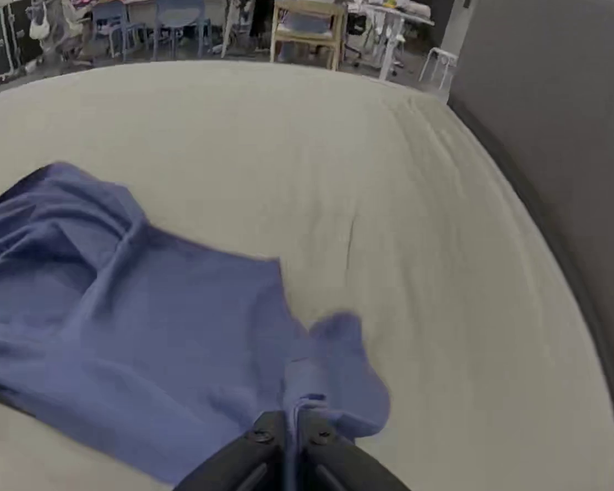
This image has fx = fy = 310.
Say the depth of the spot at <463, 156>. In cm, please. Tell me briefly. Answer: The spot at <463, 156> appears at a camera distance of 63.7 cm.
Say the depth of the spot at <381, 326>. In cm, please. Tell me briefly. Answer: The spot at <381, 326> appears at a camera distance of 30.6 cm.
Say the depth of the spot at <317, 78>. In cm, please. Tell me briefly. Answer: The spot at <317, 78> appears at a camera distance of 88.8 cm.
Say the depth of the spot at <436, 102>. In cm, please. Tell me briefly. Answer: The spot at <436, 102> appears at a camera distance of 93.3 cm.
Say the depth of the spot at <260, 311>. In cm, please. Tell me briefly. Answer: The spot at <260, 311> appears at a camera distance of 29.0 cm.
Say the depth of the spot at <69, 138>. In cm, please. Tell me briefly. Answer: The spot at <69, 138> appears at a camera distance of 51.2 cm.
